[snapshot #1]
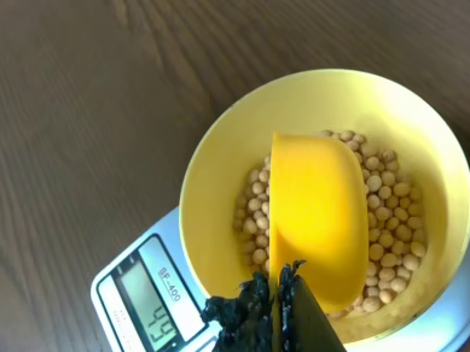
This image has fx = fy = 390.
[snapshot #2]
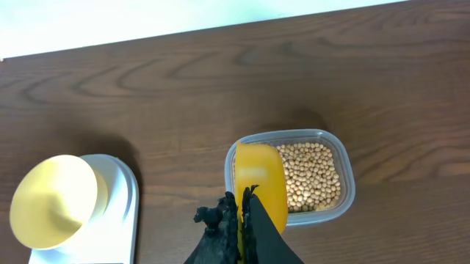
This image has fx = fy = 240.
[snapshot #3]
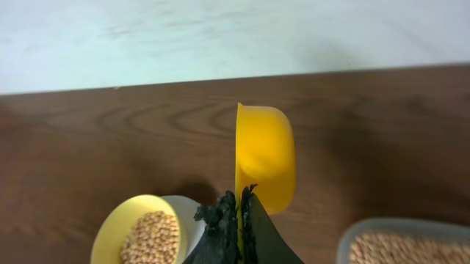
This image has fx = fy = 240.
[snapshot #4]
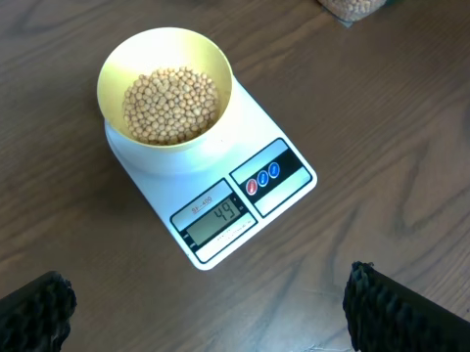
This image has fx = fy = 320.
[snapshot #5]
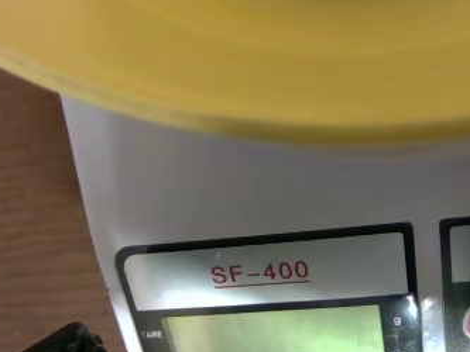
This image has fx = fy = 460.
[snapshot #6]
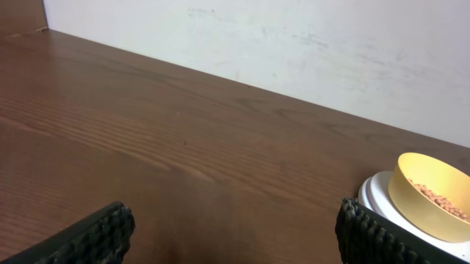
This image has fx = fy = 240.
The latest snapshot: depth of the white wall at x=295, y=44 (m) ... 0.538
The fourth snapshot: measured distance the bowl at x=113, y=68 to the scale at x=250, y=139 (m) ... 0.147
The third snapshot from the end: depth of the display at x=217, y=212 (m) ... 0.309
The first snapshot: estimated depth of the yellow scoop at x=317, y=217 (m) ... 0.114
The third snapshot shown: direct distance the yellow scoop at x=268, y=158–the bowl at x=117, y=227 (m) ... 0.291
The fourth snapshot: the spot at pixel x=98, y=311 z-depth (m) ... 0.290
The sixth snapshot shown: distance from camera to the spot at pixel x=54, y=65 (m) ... 0.455
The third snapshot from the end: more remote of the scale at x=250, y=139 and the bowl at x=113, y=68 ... scale
